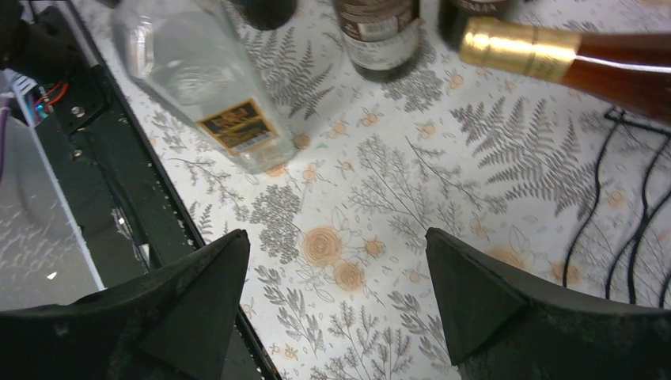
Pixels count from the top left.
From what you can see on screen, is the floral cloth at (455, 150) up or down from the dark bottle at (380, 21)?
Down
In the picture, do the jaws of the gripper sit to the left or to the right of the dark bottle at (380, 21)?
Left
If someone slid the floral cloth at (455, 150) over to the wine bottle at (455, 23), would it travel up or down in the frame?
Up
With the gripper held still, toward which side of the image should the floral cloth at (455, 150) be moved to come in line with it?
Left
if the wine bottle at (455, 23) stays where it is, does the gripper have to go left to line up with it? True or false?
False
